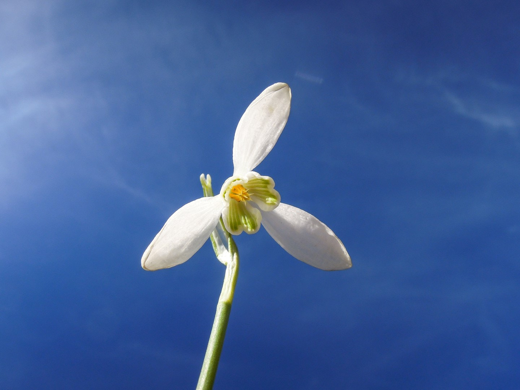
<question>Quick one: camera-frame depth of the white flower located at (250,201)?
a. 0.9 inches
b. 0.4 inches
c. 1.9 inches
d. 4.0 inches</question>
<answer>d.</answer>
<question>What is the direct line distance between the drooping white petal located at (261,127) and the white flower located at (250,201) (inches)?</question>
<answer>0.6 inches.</answer>
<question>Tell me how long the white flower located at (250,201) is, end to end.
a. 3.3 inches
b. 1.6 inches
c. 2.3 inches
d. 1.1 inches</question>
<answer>b.</answer>
